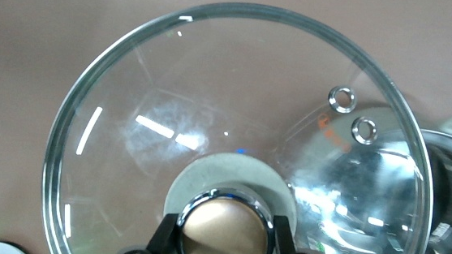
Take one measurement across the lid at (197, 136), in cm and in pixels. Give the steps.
True size ~ 22.4 cm
Endpoints: (53, 126), (425, 153)
Size in the image = sqrt((425 - 53)**2 + (153 - 126)**2) = 373 px
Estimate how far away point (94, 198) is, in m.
0.214
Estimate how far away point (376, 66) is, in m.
0.182
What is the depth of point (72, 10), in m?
0.493
